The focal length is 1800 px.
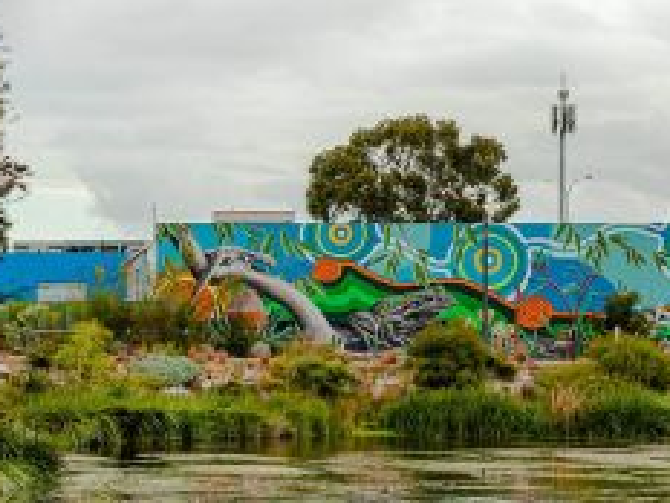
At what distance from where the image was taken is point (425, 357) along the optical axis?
4004 cm

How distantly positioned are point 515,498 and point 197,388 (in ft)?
64.6

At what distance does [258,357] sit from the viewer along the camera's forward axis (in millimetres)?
48683

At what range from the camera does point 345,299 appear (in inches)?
2379

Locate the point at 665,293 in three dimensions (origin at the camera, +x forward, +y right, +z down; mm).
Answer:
(58666, 10861, 1359)

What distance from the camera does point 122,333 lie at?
51199 millimetres

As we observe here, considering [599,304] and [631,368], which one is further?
[599,304]

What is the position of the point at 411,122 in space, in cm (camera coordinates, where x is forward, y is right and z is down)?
(7588, 322, -538)

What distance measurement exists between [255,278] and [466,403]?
23030 mm

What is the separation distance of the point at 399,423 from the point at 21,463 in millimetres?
15076

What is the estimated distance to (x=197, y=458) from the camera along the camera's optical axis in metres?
28.5

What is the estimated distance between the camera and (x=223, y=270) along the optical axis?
59.7 meters

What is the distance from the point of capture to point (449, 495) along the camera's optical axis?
21.4m

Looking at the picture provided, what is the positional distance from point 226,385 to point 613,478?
16.2 meters

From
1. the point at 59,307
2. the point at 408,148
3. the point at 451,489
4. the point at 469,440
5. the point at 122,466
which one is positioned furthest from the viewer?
the point at 408,148

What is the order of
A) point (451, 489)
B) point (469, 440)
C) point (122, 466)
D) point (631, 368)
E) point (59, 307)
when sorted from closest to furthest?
point (451, 489), point (122, 466), point (469, 440), point (631, 368), point (59, 307)

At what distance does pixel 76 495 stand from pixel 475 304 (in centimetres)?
3951

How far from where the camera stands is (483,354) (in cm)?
4014

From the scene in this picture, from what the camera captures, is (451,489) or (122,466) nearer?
(451,489)

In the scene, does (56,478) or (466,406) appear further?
(466,406)

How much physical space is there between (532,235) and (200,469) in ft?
115

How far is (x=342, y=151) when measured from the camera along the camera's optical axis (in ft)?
251

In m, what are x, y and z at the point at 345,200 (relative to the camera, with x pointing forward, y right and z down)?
(75.66, 0.44, -2.10)
